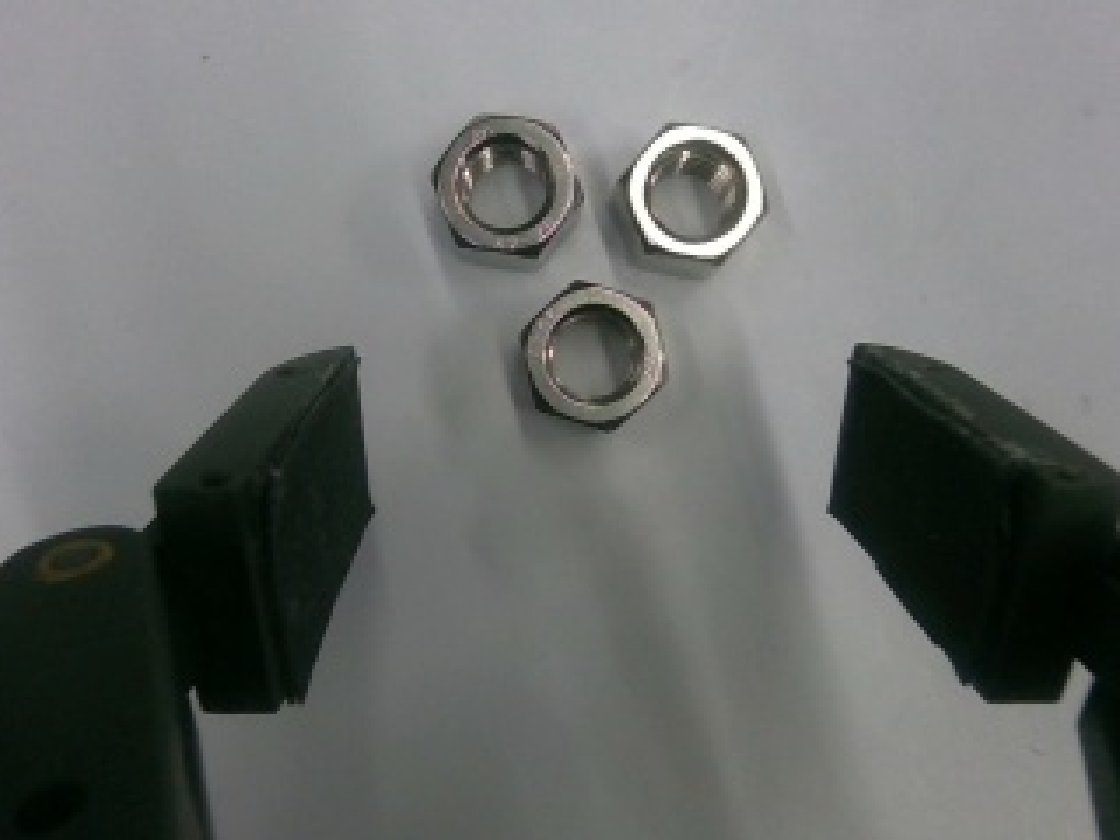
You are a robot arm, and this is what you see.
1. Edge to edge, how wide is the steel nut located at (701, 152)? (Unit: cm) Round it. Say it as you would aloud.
Two centimetres.
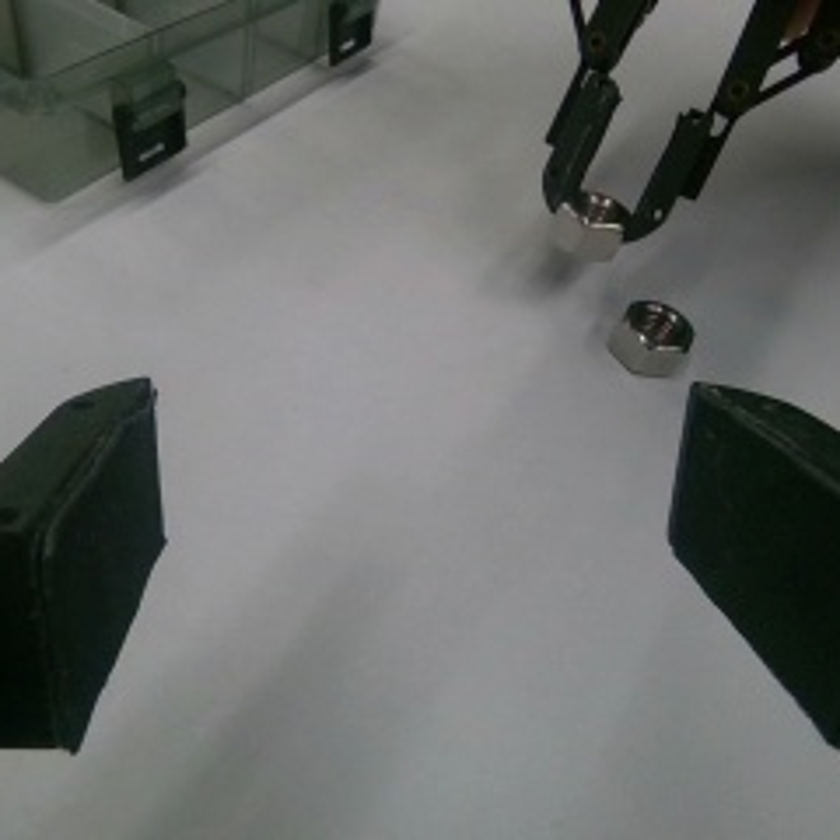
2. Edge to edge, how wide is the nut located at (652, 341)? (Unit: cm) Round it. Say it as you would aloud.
Two centimetres.
